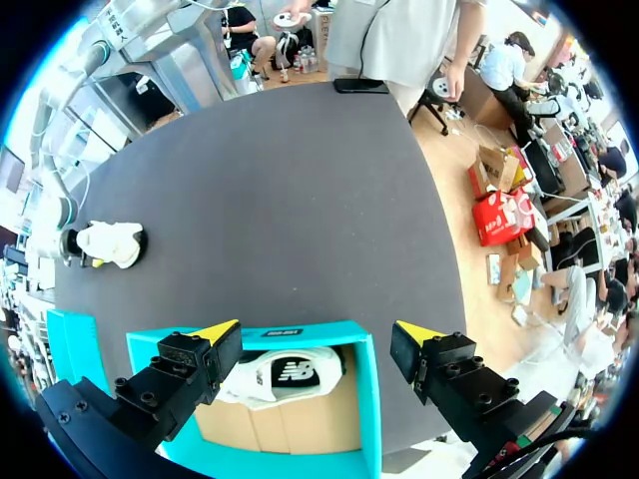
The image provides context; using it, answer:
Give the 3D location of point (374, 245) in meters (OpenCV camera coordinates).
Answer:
(0.104, 0.003, 0.378)

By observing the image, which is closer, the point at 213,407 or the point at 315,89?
the point at 213,407

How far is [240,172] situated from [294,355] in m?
0.382

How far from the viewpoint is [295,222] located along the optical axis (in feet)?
1.292

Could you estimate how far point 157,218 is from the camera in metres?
0.412

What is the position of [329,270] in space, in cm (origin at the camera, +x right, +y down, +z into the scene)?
(2.1, 4.7, 36.9)

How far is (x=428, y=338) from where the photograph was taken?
0.261 feet

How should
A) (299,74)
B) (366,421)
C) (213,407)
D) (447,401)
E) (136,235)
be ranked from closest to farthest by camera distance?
(447,401) < (366,421) < (213,407) < (136,235) < (299,74)

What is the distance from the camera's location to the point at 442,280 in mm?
356

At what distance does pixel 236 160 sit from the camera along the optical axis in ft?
1.435

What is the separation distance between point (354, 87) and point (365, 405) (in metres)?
0.736

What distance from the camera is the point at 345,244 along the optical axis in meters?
0.380

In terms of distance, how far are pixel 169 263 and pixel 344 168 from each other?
0.437m

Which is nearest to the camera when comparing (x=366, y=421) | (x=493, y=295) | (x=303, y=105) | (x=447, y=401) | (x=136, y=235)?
(x=447, y=401)

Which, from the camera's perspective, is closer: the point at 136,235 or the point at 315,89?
the point at 136,235

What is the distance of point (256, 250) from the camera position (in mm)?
382

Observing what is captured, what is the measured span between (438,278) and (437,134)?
5.226 ft

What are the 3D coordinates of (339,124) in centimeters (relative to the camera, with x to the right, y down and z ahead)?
(5.4, -29.3, 45.5)

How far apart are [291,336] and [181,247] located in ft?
1.041

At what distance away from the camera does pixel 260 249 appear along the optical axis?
383 millimetres

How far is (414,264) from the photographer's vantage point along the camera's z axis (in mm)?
366

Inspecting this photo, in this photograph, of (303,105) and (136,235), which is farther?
(303,105)

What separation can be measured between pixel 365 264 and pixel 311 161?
244mm
